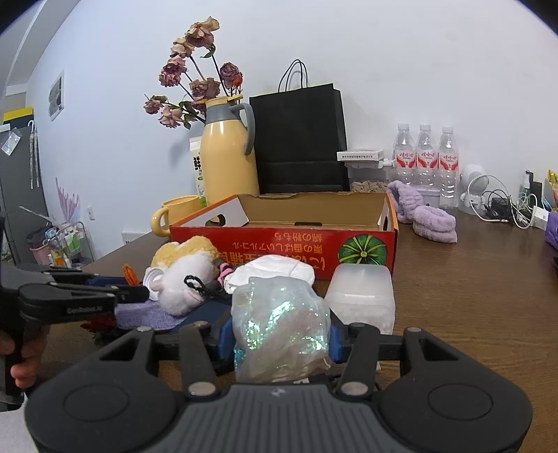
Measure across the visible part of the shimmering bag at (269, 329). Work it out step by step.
True span ≈ 4.4 cm
Edge pixels: (233, 331), (330, 327)
Apparent span = √((330 - 233)² + (331 - 327)²) = 97 px
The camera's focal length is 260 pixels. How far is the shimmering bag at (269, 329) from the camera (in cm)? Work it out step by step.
Depth = focal length × true span / apparent span = 260 × 4.4 / 97 = 11.8 cm
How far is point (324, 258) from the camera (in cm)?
31.2
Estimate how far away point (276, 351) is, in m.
0.106
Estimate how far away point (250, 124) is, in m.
0.529
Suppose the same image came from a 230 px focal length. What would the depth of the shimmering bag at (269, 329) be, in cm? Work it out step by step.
Depth = focal length × true span / apparent span = 230 × 4.4 / 97 = 10.4 cm
